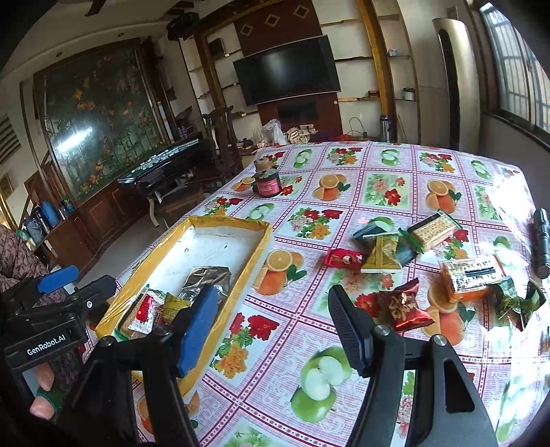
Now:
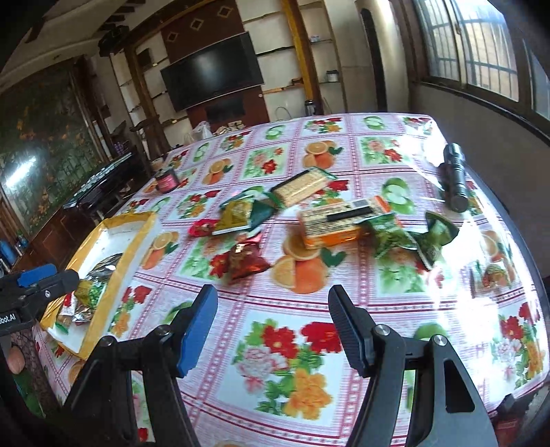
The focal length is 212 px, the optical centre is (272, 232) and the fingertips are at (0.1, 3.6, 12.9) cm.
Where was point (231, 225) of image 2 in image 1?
[382, 265]
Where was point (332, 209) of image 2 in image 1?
[467, 264]
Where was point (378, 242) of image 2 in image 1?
[502, 305]
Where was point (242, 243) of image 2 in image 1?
[403, 292]
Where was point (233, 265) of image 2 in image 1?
[398, 316]
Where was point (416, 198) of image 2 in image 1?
[516, 260]
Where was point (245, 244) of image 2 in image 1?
[406, 294]
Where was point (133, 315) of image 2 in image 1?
[252, 353]
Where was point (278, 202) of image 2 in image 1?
[418, 245]
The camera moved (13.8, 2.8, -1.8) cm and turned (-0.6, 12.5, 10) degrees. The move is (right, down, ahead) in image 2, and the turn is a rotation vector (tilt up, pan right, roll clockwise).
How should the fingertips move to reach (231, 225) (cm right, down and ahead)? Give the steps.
Same point in image 1: (382, 265)
Lens distortion: too large to triangulate
Estimated depth ≈ 27.0 cm
Right of the camera = (x − centre x) × depth / focal length = (231 − 272) × 27.0 / 212 = -5.2 cm
Down from the camera = (y − centre y) × depth / focal length = (225 − 232) × 27.0 / 212 = -0.9 cm
Offset = (right, down, depth) − fingertips = (-5.2, -0.9, 27.0) − (0.1, 3.6, 12.9) = (-5.3, -4.5, 14.1) cm
Between the fingers? no
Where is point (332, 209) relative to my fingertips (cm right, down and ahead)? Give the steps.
Same point in image 1: (467, 264)
Lens distortion: too large to triangulate
Estimated depth ≈ 25.3 cm
Right of the camera ≈ 7.4 cm
Down from the camera ≈ -2.9 cm
Offset = (right, down, depth) − fingertips = (7.4, -2.9, 25.3) − (0.1, 3.6, 12.9) = (7.3, -6.5, 12.4) cm
Between the fingers? no
